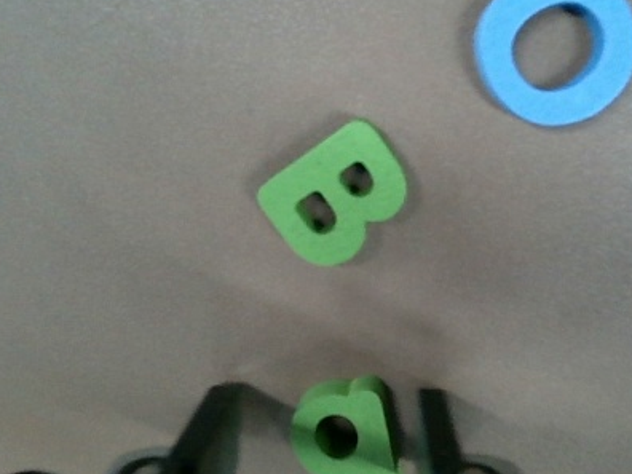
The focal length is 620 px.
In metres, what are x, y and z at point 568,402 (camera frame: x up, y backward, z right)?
(-0.041, -0.150, 0.063)

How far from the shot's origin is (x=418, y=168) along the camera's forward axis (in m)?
0.141

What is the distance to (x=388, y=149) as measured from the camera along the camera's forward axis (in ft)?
0.461

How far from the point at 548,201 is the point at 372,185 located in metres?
0.041

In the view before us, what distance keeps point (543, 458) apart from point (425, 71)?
0.331 feet

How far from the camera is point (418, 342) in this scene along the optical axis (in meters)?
0.152

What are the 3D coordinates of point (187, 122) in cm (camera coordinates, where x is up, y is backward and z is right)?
(2.7, -14.6, -3.0)

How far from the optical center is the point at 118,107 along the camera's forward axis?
147 millimetres

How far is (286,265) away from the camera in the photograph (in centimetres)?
15.1

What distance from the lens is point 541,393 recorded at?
0.151 metres

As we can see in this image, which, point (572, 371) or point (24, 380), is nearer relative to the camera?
point (572, 371)

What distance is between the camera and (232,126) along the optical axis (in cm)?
14.5

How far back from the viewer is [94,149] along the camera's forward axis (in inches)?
5.94

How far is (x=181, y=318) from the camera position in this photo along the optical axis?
0.159 meters

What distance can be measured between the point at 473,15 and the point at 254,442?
0.118 metres

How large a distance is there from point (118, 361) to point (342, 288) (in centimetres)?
6.2

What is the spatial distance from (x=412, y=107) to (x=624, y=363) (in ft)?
0.263

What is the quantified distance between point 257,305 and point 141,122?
0.052 meters

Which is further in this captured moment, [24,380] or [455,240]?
[24,380]

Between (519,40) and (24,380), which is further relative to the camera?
(24,380)

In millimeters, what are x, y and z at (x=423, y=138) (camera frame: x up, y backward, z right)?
(23, -139, 25)
